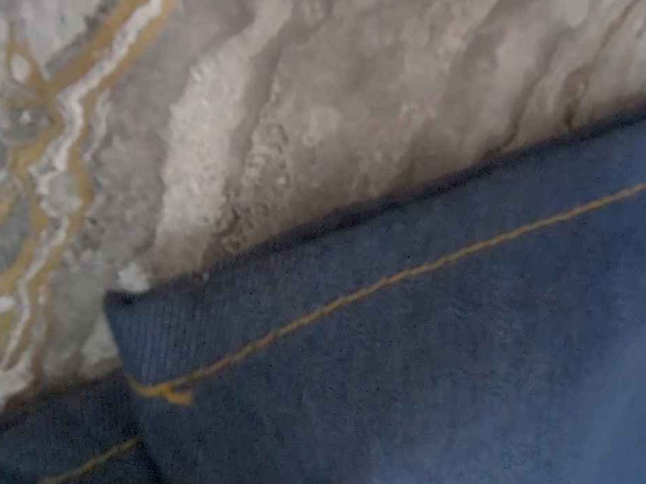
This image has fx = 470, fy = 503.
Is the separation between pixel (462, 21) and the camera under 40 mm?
No
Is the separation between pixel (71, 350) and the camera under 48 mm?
No
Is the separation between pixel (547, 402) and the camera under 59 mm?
No
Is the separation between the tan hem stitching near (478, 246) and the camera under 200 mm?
Yes
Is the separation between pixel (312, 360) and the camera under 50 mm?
No
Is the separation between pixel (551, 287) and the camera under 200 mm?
Yes
